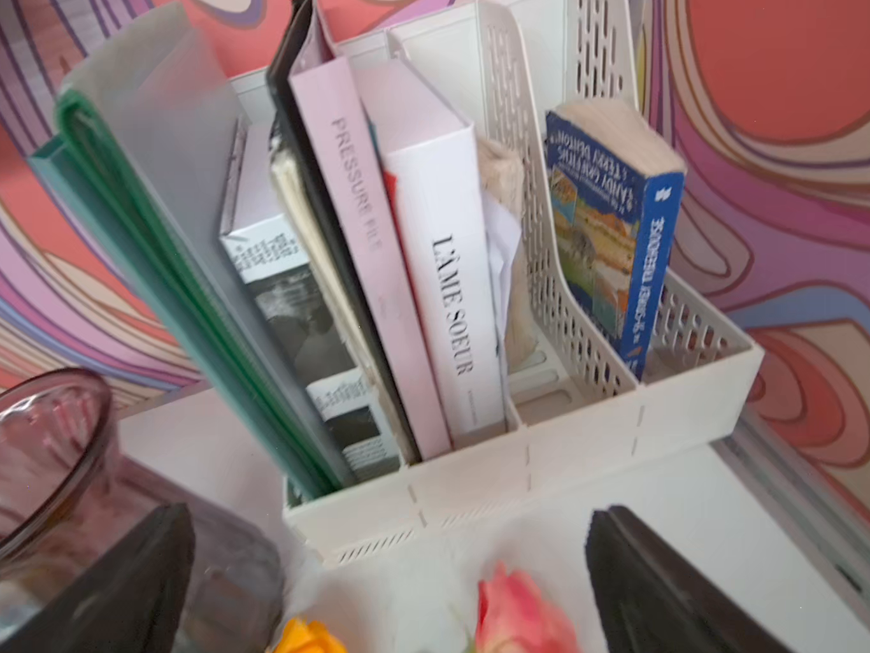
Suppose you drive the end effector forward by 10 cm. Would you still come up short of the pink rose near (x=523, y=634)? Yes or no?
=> No.
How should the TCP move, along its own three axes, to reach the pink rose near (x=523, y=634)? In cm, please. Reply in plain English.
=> Go 6.7 cm right, 17.6 cm down and 6.9 cm forward.
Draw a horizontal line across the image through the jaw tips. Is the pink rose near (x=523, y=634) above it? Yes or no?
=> No.
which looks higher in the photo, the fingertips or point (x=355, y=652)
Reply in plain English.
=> In the photo, the fingertips appear higher than point (x=355, y=652).
